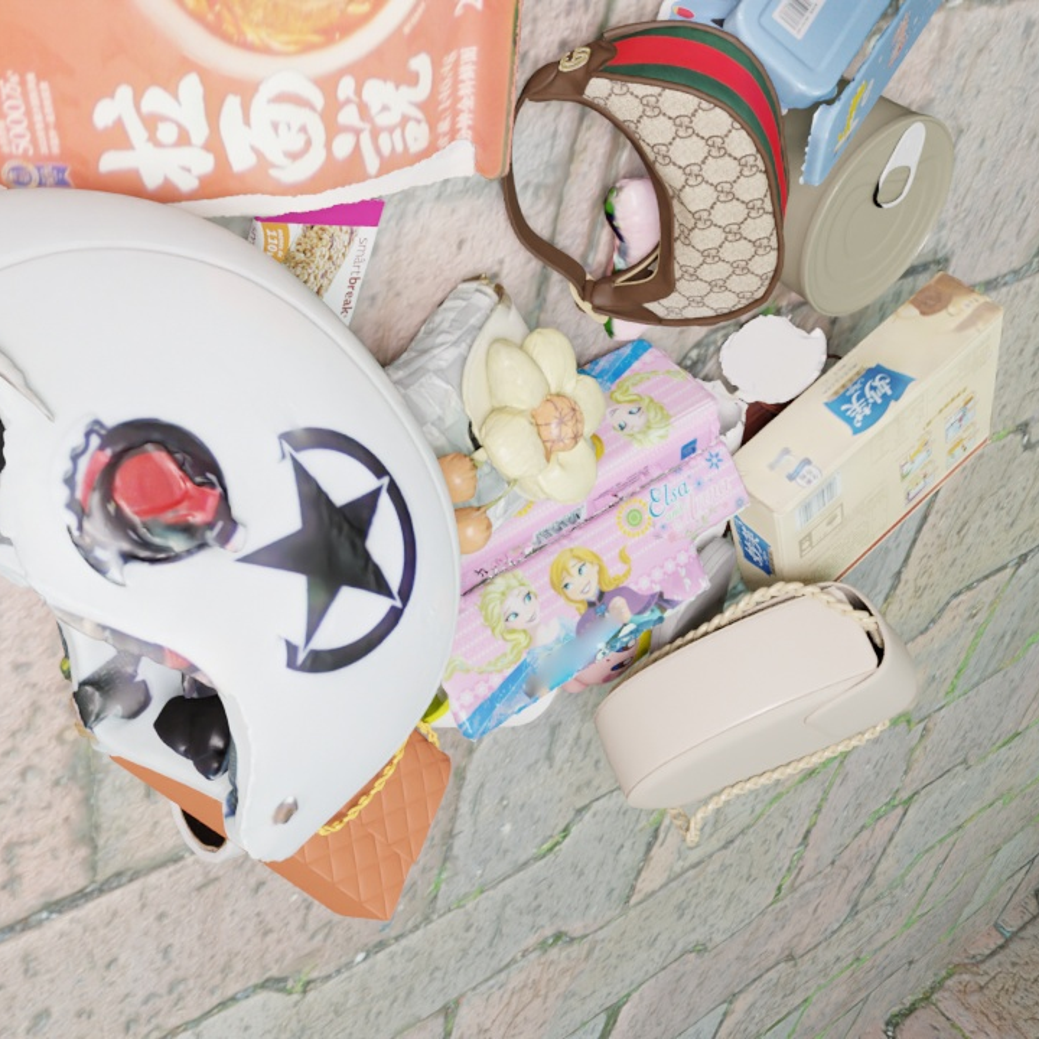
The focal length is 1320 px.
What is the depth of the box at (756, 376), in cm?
87.3
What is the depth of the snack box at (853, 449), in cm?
88.3
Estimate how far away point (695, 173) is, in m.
0.628
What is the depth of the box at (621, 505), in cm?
74.4
